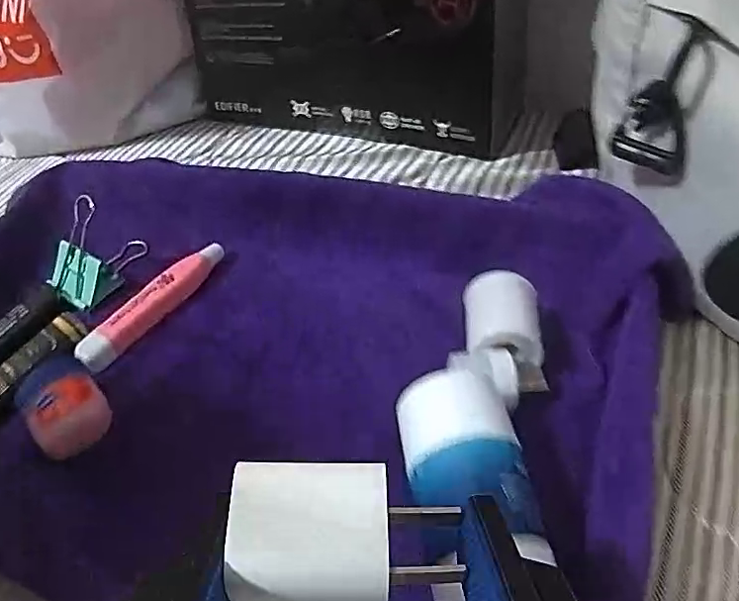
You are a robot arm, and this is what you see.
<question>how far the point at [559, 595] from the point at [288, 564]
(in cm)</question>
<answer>4.5</answer>
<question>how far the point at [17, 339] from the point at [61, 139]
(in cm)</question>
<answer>21.4</answer>
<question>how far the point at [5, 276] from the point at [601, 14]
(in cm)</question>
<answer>33.8</answer>
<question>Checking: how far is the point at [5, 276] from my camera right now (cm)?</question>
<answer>29.4</answer>
